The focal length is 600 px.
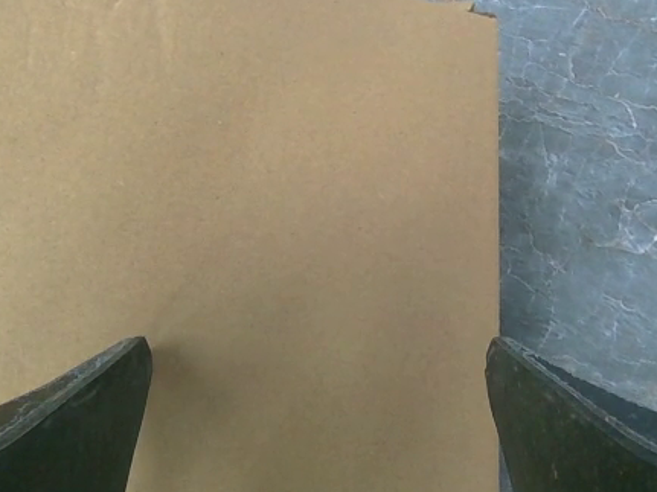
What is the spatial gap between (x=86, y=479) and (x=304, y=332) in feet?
0.22

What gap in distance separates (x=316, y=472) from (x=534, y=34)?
216 mm

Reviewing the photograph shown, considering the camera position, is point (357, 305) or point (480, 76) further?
point (480, 76)

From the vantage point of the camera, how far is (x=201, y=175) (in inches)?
6.42

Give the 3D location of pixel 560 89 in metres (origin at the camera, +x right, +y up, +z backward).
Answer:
(0.100, 0.068, -0.261)

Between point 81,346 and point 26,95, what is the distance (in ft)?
0.23

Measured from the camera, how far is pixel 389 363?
163mm

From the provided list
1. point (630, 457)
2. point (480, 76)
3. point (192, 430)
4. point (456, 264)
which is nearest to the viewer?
point (630, 457)

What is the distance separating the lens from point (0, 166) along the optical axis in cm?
15.2

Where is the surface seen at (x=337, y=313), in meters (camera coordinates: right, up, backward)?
(0.003, -0.019, -0.163)

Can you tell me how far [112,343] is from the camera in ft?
0.48

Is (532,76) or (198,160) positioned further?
(532,76)

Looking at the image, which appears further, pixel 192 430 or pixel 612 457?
pixel 192 430

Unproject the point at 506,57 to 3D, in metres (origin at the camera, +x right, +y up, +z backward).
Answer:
(0.080, 0.084, -0.269)

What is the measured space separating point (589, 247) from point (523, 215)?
0.094 feet

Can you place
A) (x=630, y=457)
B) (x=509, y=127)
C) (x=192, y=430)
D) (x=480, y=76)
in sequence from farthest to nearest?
1. (x=509, y=127)
2. (x=480, y=76)
3. (x=192, y=430)
4. (x=630, y=457)

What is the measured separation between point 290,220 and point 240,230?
14 mm

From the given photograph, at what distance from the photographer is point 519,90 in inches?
10.38

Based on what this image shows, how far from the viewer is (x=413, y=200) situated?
0.18 meters

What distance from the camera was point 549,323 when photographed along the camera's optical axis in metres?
0.23

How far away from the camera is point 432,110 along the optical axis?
0.19 metres

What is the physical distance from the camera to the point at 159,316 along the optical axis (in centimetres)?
15.1

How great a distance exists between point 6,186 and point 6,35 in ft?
0.14
